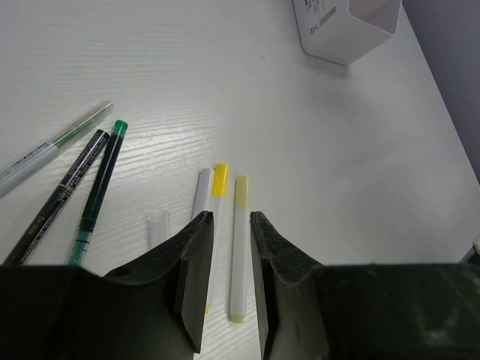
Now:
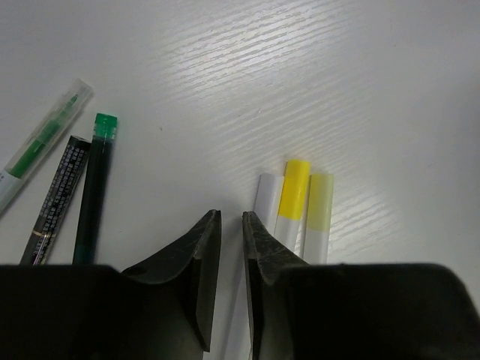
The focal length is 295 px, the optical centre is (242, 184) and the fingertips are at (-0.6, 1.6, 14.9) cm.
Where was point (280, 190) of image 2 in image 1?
[212, 179]
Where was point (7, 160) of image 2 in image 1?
[52, 135]
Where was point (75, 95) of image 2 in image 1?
[104, 108]
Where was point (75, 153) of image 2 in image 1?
[101, 139]
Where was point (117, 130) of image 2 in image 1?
[126, 131]
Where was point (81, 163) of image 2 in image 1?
[102, 146]
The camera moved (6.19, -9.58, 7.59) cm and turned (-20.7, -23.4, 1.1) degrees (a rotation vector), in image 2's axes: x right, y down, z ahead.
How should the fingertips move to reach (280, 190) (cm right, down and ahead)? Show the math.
Match in image 1: (212, 179)
Lens distortion: small
Without the rotation = (212, 179) rotated by (20.7, 23.4, -1.1) degrees = (338, 62)
Disparity in y = 62 - 190 = -128 px
Pixels from centre = 62 - 184 = -122 px
Depth = (focal length * move down - pixels from centre * move ahead) / disparity = (295 * (-9.58) - (-122) * 7.59) / (-128) = (-2826.1 - (-925.98)) / (-128) = -1900.12 / (-128) = 14.8 cm
Right of the camera = (x - centre x) * depth / focal length = (280 - 242) * 14.8 / 295 = 1.9 cm
Down from the camera = (y - centre y) * depth / focal length = (190 - 184) * 14.8 / 295 = 0.3 cm
From the fingertips = (right, down, depth) - fingertips = (1.9, 0.3, 14.8) - (-0.6, 1.6, 14.9) = (2.5, -1.3, -0.1) cm
Would the fingertips close on that exact spot? maybe
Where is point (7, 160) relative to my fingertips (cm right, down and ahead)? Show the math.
Match in image 1: (52, 135)
Lens distortion: small
Without the rotation = (52, 135) rotated by (20.7, 23.4, -1.1) degrees = (180, 33)
Disparity in x = 180 - 7 = 173 px
Pixels from centre = 180 - 242 = -62 px
Depth = (focal length * move right - pixels from centre * move ahead) / disparity = (295 * 6.19 - (-62) * 7.59) / 173 = (1826.05 - (-470.58)) / 173 = 2296.63 / 173 = 13.3 cm
Right of the camera ~ -10.8 cm
Down from the camera ~ -1.1 cm
From the fingertips = (right, down, depth) - fingertips = (-10.8, -1.1, 13.3) - (-0.6, 1.6, 14.9) = (-10.2, -2.7, -1.6) cm
Would the fingertips close on that exact spot? no
